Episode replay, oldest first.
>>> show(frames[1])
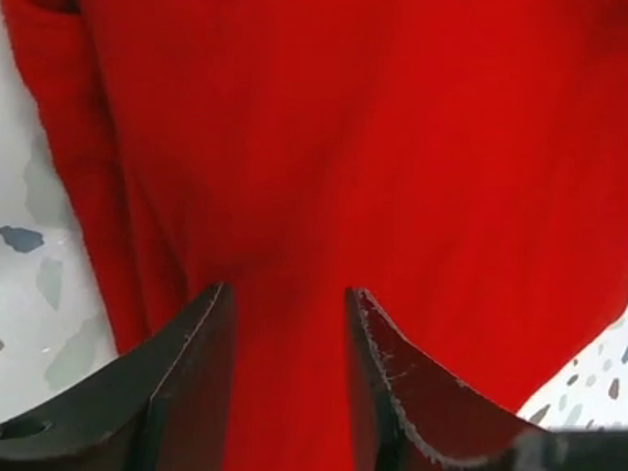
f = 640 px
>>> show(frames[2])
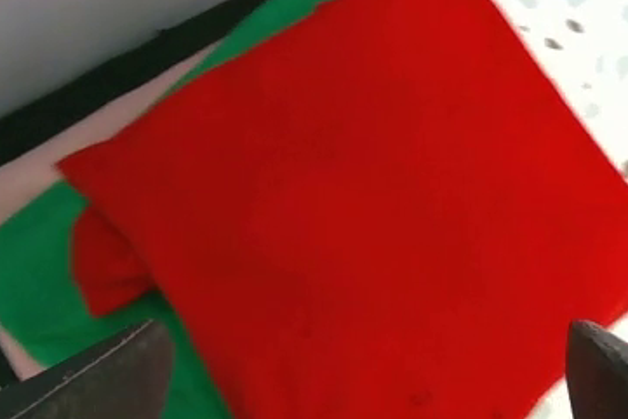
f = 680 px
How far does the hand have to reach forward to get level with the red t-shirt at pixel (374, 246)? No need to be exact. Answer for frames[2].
The red t-shirt at pixel (374, 246): 105 mm.
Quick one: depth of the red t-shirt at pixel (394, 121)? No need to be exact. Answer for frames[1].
The red t-shirt at pixel (394, 121) sits about 185 mm away.
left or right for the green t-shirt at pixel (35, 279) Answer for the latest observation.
Going by the photo, left.
